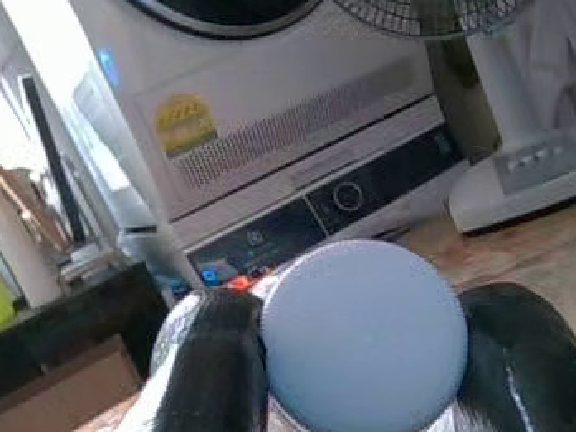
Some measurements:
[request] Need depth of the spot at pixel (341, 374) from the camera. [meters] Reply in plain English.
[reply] The camera is 0.088 meters from the spot at pixel (341, 374).
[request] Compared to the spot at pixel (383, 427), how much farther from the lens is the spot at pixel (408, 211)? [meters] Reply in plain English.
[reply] About 1.009 meters further away.
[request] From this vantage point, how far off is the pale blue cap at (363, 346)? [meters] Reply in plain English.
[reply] About 0.089 meters.
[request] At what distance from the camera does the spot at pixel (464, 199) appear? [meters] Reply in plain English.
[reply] The depth is 0.801 meters.
